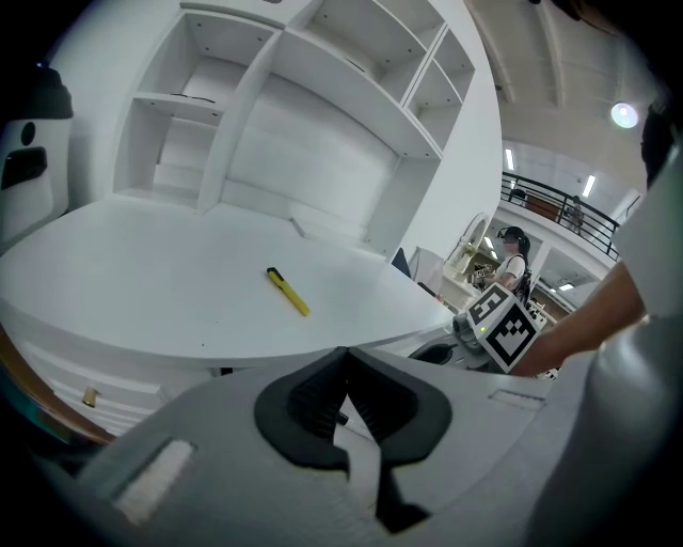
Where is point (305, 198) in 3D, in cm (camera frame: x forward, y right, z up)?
(63.3, -15.9, 29.9)

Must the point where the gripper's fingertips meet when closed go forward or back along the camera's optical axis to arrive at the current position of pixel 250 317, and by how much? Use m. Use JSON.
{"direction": "forward", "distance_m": 0.043}

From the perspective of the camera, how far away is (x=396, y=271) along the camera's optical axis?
0.62 meters

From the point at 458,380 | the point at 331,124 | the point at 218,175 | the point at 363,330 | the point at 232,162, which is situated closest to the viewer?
the point at 458,380

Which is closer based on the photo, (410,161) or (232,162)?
(232,162)

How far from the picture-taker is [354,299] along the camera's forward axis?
28.6 cm

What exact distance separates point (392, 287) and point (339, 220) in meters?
0.45

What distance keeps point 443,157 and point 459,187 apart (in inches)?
29.47

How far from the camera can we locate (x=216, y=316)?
132 millimetres

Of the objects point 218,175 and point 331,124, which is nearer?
point 218,175

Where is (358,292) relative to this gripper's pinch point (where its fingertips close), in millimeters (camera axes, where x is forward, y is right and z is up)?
(208, 20, 8)

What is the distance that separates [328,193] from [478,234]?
2.15m

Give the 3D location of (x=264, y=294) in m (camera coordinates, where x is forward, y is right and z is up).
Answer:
(0.195, -0.103, -0.032)

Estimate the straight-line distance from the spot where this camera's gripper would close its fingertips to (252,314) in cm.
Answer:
11.7

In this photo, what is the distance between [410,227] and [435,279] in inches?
37.85

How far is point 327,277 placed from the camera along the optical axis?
12.56 inches

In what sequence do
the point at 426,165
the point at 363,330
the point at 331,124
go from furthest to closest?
the point at 426,165 > the point at 331,124 > the point at 363,330

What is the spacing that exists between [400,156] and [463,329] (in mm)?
848

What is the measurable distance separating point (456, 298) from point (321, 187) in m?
1.47

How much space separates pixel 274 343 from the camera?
14.0 cm

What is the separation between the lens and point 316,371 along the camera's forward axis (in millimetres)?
69

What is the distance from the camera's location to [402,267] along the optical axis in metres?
1.09

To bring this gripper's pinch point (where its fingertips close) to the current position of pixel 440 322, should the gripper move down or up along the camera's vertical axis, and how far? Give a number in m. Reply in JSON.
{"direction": "down", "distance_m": 0.077}

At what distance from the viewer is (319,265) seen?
0.35 metres

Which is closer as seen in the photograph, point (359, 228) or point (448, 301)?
point (359, 228)

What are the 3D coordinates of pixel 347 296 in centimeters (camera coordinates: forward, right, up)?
(28.6, 0.6, -4.8)

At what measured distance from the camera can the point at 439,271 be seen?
140.7 cm
